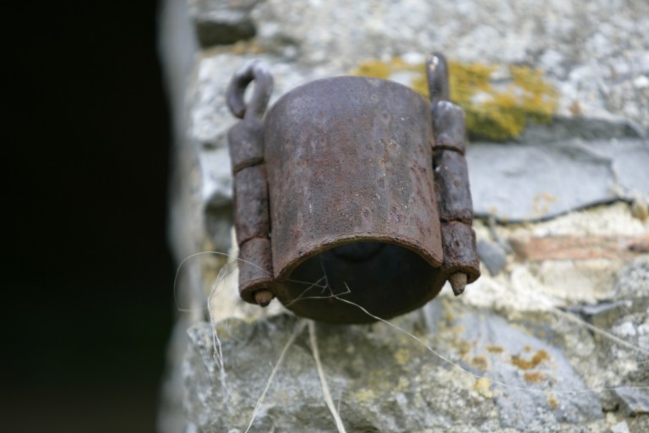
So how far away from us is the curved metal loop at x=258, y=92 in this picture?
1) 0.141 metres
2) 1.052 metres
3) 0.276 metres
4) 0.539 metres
4
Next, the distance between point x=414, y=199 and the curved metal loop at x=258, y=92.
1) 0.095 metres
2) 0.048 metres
1
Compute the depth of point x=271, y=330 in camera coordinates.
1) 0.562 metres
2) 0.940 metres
1
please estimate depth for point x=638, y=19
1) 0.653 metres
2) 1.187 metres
1
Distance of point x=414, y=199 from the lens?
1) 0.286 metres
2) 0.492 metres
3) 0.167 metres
2
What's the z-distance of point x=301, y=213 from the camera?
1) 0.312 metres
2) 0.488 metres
2
